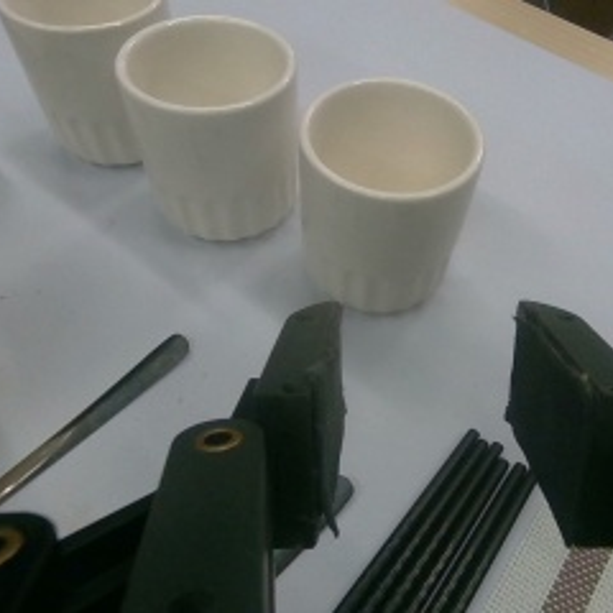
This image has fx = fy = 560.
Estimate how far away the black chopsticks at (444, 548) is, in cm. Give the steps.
True span ≈ 3.0 cm
Opposite edges: (405, 518), (484, 578)
Apparent span = √((484 - 405)² + (578 - 518)²) = 99 px
Depth = focal length · true span / apparent span = 560 · 3.0 / 99 = 17.0 cm
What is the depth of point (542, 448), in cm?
8.7
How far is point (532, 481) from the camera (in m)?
0.189
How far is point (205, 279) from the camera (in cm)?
22.6
